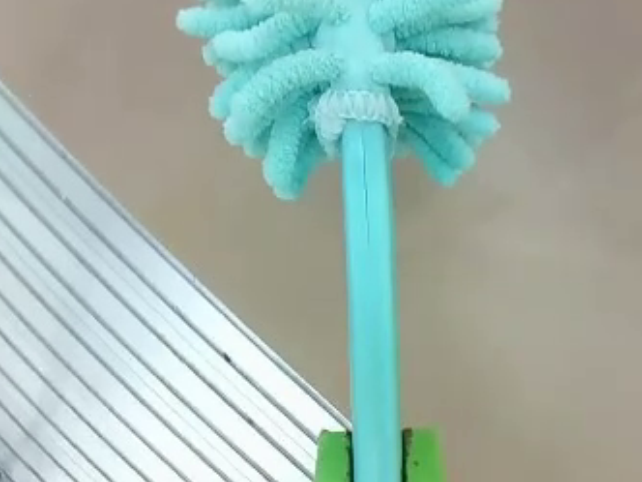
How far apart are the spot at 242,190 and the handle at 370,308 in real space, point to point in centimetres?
~37.0 centimetres.
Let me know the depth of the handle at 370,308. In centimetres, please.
~12.9 centimetres.
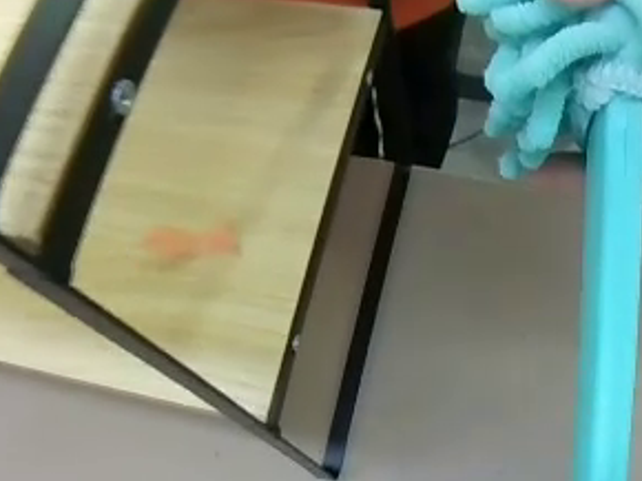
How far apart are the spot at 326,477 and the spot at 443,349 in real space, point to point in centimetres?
~10.3 centimetres.
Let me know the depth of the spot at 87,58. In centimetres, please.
~16.2 centimetres.
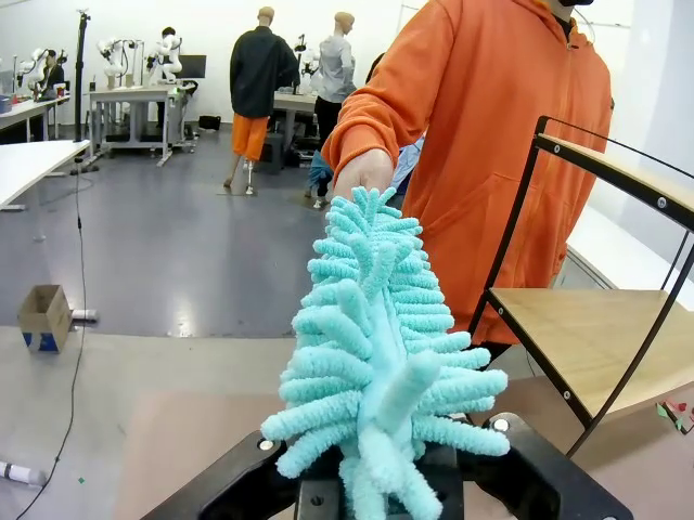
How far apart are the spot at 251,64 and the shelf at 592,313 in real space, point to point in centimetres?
~306.6 centimetres.
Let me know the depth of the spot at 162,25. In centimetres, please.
~375.9 centimetres.
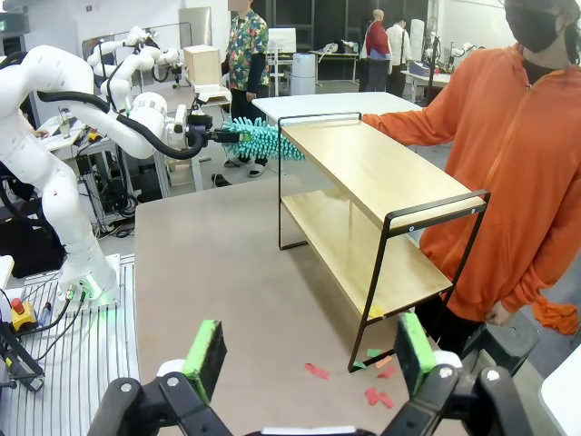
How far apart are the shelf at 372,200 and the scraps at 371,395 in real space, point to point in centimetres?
~35.5 centimetres.
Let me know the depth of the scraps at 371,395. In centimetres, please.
~52.8 centimetres.
